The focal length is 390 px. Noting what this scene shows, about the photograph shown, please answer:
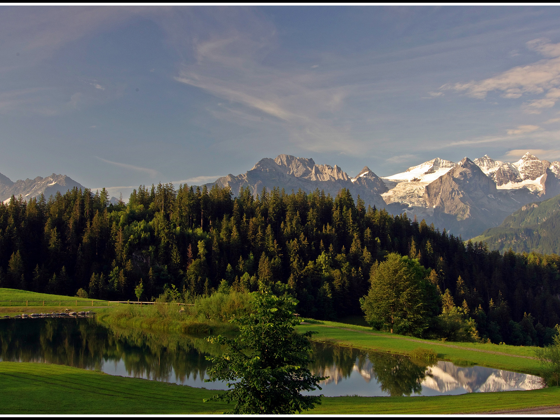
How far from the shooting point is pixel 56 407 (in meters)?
19.3

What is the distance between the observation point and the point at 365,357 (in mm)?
42103

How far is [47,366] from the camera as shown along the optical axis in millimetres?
29288

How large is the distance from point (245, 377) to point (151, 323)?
4656cm

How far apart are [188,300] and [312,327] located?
20.6 m

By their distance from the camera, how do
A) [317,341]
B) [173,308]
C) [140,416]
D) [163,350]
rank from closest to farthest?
[140,416] → [163,350] → [317,341] → [173,308]

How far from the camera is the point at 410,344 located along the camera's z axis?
153ft

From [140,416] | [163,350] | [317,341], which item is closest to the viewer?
[140,416]

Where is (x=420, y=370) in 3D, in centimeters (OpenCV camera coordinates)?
(1320, 1505, 3642)

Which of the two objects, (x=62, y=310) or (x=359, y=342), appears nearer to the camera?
(x=359, y=342)

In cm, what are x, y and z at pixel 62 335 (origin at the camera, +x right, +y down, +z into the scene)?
(-2639, 1527, 4724)

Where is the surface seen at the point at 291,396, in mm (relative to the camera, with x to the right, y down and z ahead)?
(477, 7460, 15499)

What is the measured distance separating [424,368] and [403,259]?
32137 millimetres

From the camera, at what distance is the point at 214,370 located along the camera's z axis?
16102 millimetres

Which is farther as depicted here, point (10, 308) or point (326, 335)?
point (10, 308)

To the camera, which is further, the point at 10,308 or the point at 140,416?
the point at 10,308

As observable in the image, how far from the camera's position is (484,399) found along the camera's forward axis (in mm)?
23592

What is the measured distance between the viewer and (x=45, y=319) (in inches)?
2289

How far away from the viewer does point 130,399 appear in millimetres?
21990

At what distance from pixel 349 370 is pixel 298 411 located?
21190mm

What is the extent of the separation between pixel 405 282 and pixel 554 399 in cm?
4012

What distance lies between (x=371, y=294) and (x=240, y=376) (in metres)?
54.1

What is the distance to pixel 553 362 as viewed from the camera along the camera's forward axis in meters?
29.6
